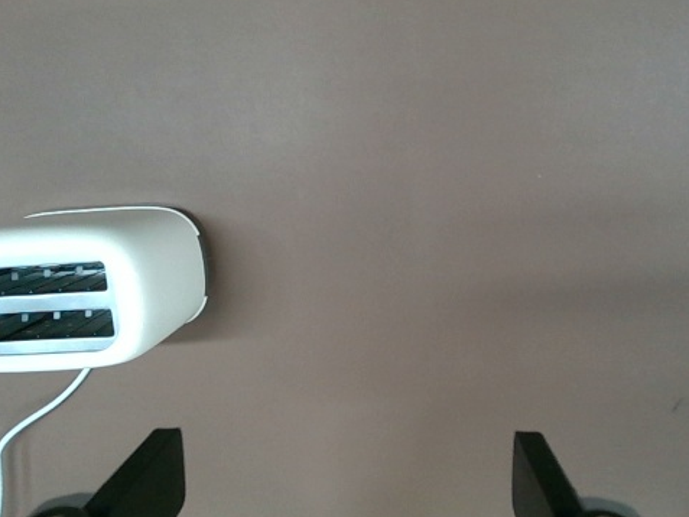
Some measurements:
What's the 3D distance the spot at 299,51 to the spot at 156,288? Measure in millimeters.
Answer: about 287 mm
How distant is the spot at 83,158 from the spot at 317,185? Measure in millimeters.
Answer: about 265 mm
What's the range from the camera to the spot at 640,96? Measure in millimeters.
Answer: about 568 mm
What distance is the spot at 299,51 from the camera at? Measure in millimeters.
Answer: about 597 mm
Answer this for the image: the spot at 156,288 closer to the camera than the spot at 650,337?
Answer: yes
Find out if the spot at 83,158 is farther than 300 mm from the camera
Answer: yes
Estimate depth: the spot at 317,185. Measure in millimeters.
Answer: about 621 mm
